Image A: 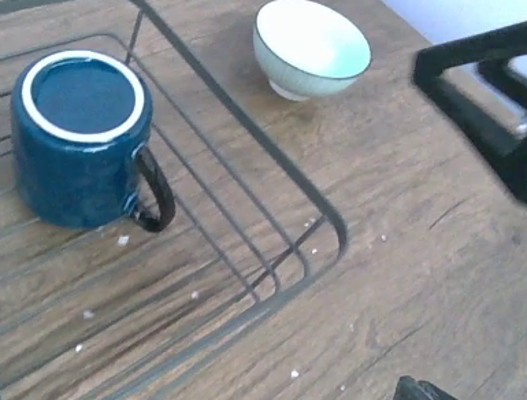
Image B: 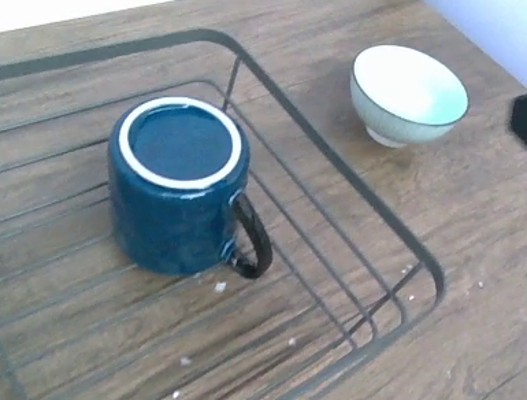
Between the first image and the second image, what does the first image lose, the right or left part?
left
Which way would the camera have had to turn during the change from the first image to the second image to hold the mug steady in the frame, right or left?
right
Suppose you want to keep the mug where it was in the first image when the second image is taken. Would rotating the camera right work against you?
no
